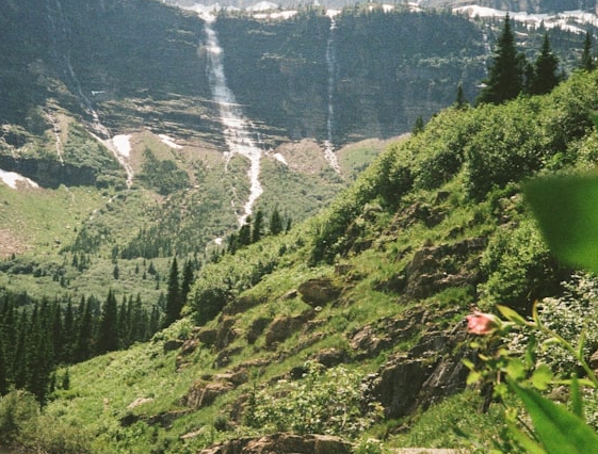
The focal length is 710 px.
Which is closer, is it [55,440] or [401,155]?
[401,155]

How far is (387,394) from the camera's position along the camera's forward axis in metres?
18.2

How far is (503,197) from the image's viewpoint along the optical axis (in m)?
19.7

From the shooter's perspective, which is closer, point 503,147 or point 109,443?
point 503,147

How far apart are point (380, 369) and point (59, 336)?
170ft

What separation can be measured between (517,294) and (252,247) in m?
30.2

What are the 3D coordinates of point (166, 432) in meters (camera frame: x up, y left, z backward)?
(-9.16, 5.95, -32.37)

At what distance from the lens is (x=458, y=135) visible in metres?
25.0

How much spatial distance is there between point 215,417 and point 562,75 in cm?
2652

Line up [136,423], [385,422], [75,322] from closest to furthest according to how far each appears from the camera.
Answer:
[385,422]
[136,423]
[75,322]

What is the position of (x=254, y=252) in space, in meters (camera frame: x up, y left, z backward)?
(-1.41, 2.61, -41.20)

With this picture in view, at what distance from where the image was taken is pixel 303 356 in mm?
23350

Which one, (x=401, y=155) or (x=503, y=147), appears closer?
(x=503, y=147)

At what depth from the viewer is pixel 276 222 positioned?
58882 millimetres

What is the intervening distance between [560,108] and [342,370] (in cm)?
938

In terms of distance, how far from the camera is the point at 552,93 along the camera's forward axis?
24.2 meters

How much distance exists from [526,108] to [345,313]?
8997 millimetres

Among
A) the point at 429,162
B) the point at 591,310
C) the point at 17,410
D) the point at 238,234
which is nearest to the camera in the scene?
the point at 591,310

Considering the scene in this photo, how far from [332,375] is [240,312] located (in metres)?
13.6

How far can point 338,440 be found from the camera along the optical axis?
954cm

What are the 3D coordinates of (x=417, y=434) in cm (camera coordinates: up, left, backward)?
(-388, -221, -1374)

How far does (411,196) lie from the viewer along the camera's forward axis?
25.9m

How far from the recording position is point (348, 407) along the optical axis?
55.5 ft
